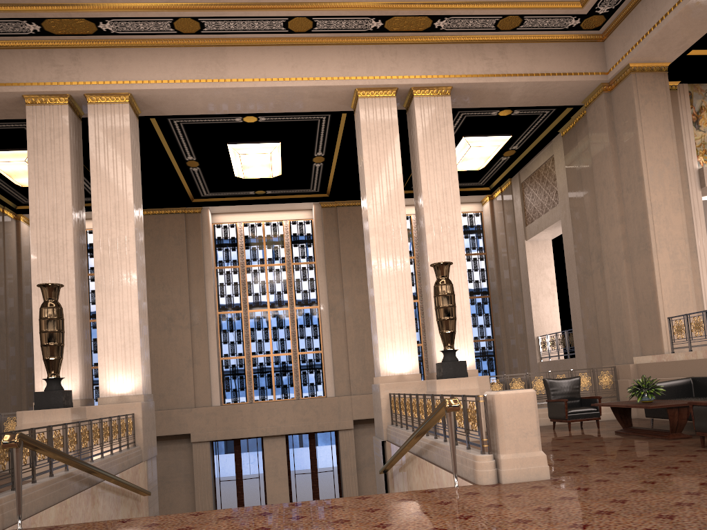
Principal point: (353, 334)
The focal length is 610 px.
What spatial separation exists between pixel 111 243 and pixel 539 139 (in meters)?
10.0

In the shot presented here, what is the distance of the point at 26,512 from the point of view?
18.0ft

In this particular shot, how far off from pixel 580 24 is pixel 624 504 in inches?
394

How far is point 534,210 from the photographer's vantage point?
617 inches

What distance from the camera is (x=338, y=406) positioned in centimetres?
1692

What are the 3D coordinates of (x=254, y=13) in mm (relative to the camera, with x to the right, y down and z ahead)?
(-1644, -5333, 10091)

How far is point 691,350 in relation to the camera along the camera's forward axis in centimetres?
984

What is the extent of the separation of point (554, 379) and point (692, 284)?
3213mm

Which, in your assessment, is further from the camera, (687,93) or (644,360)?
(687,93)

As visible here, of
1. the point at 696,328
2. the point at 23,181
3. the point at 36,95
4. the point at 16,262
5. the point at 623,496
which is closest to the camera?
the point at 623,496

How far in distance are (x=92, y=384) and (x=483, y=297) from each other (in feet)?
38.5

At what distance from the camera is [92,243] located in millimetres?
17576

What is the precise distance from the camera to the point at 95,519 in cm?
730

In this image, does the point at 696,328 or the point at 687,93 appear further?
the point at 687,93

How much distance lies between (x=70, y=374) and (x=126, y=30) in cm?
588

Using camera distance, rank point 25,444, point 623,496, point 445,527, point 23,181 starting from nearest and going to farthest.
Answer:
1. point 445,527
2. point 623,496
3. point 25,444
4. point 23,181

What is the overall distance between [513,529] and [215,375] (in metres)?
14.1

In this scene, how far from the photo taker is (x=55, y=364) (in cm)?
885

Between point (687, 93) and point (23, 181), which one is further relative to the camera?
point (23, 181)

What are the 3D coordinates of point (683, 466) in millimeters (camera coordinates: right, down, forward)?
(3003, 1201, 5529)

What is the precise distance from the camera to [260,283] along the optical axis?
18.0 metres

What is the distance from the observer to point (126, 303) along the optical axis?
10346 mm

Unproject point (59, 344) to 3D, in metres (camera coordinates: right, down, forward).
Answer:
(-4.29, 0.13, 8.88)
